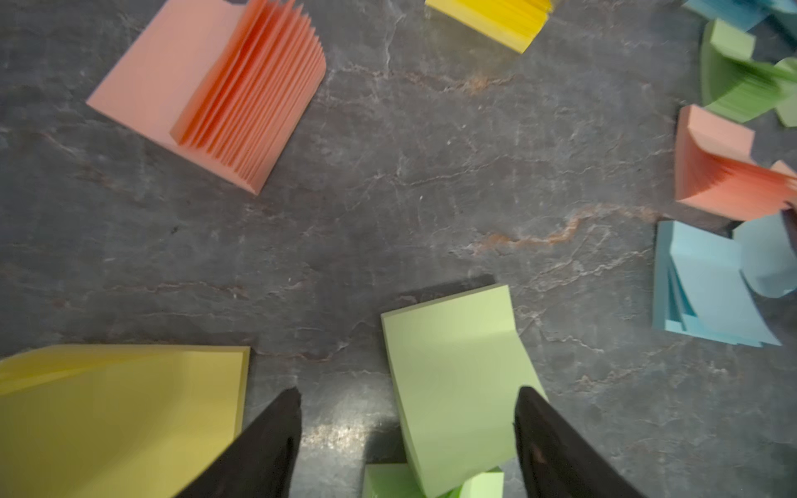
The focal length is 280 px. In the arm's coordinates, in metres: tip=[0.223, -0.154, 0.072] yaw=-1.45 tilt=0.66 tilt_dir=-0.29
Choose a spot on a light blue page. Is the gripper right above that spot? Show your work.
Light blue page: at (707, 256)
Spot straight below the gripper: (369, 359)
Error right in the image ≈ 0.252 m
Error up in the image ≈ 0.056 m
Image right, in the arm's axes = (cos(yaw), sin(yaw)) = (cos(-1.45), sin(-1.45)) = (0.121, -0.993)
Image up, in the arm's axes = (-sin(yaw), cos(yaw)) = (0.993, 0.121)
Move = error right × image right + error up × image up = 0.252 × (0.121, -0.993) + 0.056 × (0.993, 0.121) = (0.086, -0.243) m
New position = tip + move = (0.223, -0.154) + (0.086, -0.243) = (0.309, -0.397) m
Length of the move = √(0.086² + (-0.243)²) = 0.258 m
Lined up (within 0.02 m)? 0.258 ≥ 0.02, so no
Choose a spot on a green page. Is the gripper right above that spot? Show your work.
Green page: at (460, 365)
Spot straight below the gripper: (369, 359)
Error right in the image ≈ 0.044 m
Error up in the image ≈ -0.002 m
Image right, in the arm's axes = (cos(yaw), sin(yaw)) = (cos(-1.45), sin(-1.45)) = (0.121, -0.993)
Image up, in the arm's axes = (-sin(yaw), cos(yaw)) = (0.993, 0.121)
Move = error right × image right + error up × image up = 0.044 × (0.121, -0.993) + (-0.002) × (0.993, 0.121) = (0.003, -0.044) m
New position = tip + move = (0.223, -0.154) + (0.003, -0.044) = (0.226, -0.198) m
Length of the move = √(0.003² + (-0.044)²) = 0.044 m
Lined up (within 0.02 m)? 0.044 ≥ 0.02, so no
